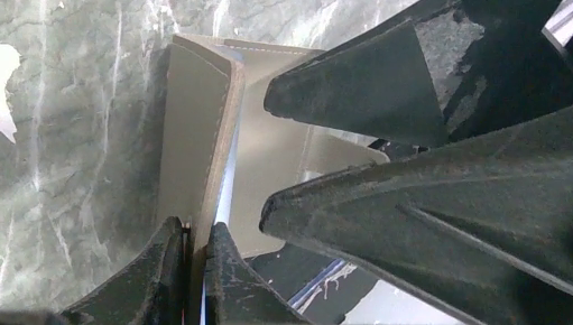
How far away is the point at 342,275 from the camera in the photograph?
34.6 centimetres

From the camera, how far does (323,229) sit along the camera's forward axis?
126 mm

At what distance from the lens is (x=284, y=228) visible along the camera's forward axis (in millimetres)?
127

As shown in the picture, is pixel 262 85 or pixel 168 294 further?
pixel 262 85

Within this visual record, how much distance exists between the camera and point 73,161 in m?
0.179

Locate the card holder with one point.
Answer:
(199, 123)

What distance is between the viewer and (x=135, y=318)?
7.4 cm

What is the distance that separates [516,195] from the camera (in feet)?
0.387

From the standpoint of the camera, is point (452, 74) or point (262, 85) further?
point (262, 85)

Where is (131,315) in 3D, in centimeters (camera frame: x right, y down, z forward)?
(-2.5, 2.5, 7.5)

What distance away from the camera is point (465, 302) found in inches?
5.30

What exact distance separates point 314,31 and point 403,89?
0.108 meters

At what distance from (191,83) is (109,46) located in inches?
1.65

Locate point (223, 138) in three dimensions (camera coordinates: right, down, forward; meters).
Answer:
(-0.016, -0.006, 0.121)

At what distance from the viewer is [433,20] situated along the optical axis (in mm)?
157

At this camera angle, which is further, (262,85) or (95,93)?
(262,85)

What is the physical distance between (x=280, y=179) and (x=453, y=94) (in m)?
0.099

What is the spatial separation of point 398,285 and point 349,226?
0.079ft
